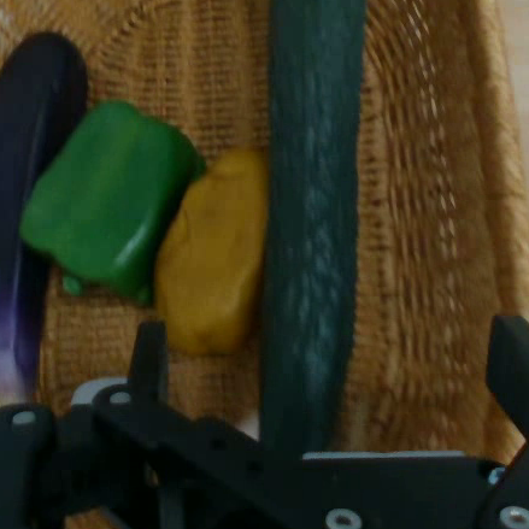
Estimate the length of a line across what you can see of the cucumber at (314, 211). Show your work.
Actual size ≈ 3.3 cm
Edges: (270, 210), (357, 212)
Size in pixels = √((357 − 270)² + (212 − 210)²) = 87 px
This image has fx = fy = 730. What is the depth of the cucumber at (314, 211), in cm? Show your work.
Distance = focal length × actual size ÷ size in pixels = 730 × 3.3 ÷ 87 = 27.7 cm
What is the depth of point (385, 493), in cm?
11.1
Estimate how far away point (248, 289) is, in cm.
28.5
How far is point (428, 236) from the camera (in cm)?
31.3
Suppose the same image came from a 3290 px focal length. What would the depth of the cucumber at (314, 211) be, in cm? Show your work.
Distance = focal length × actual size ÷ size in pixels = 3290 × 3.3 ÷ 87 = 124.8 cm
